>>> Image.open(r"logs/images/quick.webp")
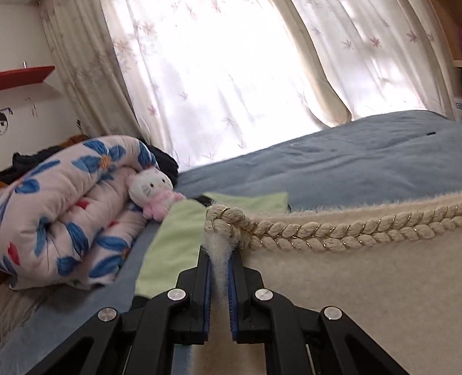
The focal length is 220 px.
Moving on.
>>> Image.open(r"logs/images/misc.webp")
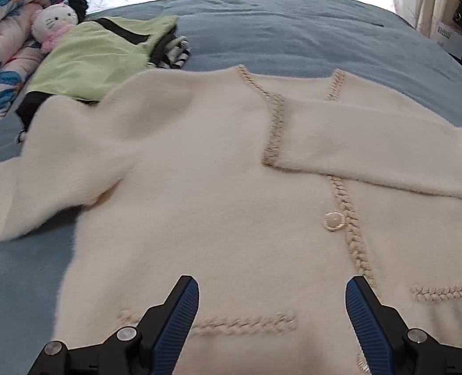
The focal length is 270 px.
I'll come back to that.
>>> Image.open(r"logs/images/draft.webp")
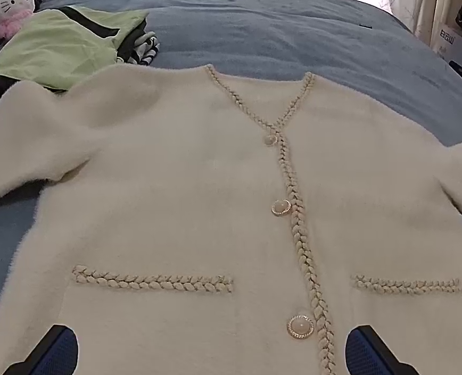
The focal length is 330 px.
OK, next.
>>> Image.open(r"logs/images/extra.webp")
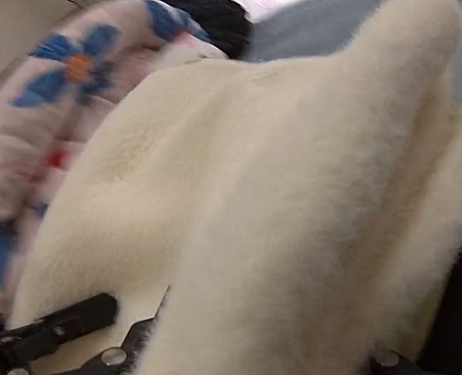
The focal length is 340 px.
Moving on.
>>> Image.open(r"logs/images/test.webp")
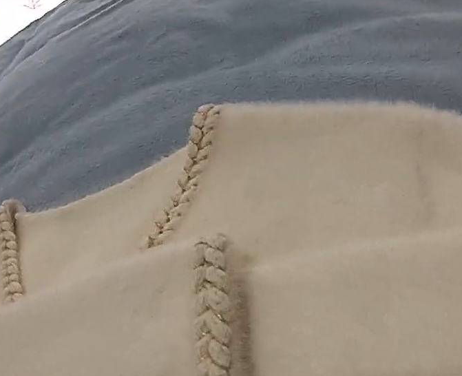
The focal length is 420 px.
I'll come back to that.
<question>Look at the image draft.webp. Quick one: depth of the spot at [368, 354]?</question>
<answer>Along the camera's viewing axis, the spot at [368, 354] is 8.8 cm out.</answer>
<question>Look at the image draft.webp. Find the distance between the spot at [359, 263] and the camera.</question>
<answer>From the lens, the spot at [359, 263] is about 29.8 cm away.</answer>
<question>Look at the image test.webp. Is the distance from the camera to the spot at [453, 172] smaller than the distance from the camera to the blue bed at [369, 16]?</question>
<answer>yes</answer>
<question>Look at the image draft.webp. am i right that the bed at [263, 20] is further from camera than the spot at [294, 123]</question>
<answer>yes</answer>
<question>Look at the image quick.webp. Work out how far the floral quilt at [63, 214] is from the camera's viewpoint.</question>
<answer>Measured from the camera, the floral quilt at [63, 214] is 45.9 cm away.</answer>
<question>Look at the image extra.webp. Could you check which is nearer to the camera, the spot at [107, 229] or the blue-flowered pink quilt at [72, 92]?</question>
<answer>Comparing how far the spot at [107, 229] and the blue-flowered pink quilt at [72, 92] are from the camera, the nearer is the spot at [107, 229].</answer>
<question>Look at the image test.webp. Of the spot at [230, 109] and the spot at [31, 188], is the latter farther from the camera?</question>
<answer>yes</answer>
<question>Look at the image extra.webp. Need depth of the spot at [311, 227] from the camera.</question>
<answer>The camera sees the spot at [311, 227] at a depth of 6.8 cm.</answer>
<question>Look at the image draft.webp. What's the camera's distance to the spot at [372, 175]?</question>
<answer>Looking through the camera, the spot at [372, 175] is about 39.7 cm away.</answer>
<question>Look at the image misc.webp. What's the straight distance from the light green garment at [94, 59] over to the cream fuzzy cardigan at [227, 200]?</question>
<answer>The direct distance between the light green garment at [94, 59] and the cream fuzzy cardigan at [227, 200] works out to 37.7 cm.</answer>
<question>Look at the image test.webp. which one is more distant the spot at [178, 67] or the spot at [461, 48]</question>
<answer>From the camera's viewpoint, the farther of the spot at [178, 67] and the spot at [461, 48] is the spot at [178, 67].</answer>
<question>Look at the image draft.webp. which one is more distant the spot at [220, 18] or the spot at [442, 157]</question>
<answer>In terms of distance to the camera, between the spot at [220, 18] and the spot at [442, 157] the larger belongs to the spot at [220, 18].</answer>
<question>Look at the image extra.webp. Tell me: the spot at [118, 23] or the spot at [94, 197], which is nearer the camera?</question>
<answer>Looking at the spot at [118, 23] and the spot at [94, 197], what sits nearer the lens is the spot at [94, 197].</answer>
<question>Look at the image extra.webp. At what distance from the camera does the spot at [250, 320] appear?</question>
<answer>The range from the camera to the spot at [250, 320] is 6.5 cm.</answer>
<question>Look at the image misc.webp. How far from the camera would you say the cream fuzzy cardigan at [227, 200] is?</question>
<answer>The cream fuzzy cardigan at [227, 200] appears at a camera distance of 27.0 cm.</answer>
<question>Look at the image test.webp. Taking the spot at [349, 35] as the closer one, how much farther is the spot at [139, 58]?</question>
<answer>The extra depth of the spot at [139, 58] over the spot at [349, 35] is 10.9 cm.</answer>
